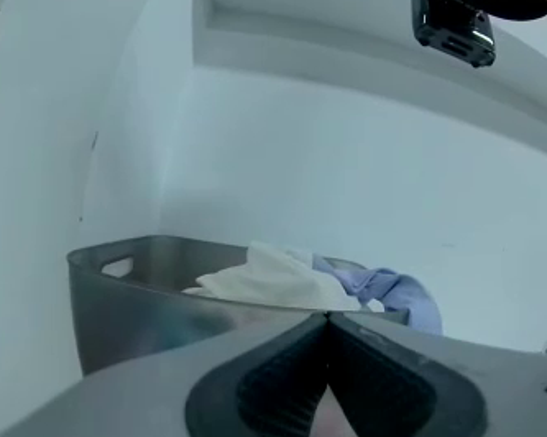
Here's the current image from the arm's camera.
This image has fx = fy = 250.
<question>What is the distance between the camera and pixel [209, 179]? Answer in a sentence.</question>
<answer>I'd estimate 44.2 cm.</answer>
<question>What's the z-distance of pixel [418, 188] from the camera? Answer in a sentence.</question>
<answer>It's roughly 43.9 cm from the lens.</answer>
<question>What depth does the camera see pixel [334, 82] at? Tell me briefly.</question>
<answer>43.4 cm from the camera.</answer>
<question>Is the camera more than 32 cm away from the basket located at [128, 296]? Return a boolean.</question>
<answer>false</answer>
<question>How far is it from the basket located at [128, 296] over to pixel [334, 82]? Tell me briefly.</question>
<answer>Straight line: 47.0 cm.</answer>
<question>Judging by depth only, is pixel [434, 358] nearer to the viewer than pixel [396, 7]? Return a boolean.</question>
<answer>true</answer>
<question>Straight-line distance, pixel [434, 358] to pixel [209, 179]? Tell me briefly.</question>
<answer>About 42.9 cm apart.</answer>
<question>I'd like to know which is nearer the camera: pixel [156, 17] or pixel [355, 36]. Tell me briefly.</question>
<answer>Pixel [156, 17], it seems.</answer>
